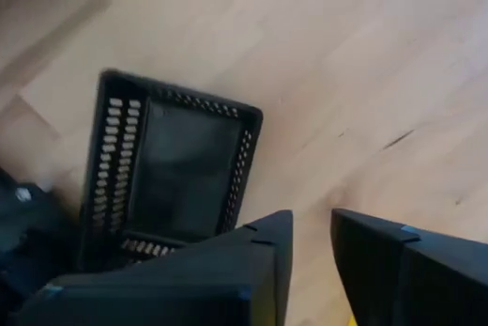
Left or right: which way must the jaws travel to line up with the black basket @ (176,134)?
Answer:
left
Give the along-axis distance from the fingertip plane to the black basket @ (176,134).
Answer:
163 mm
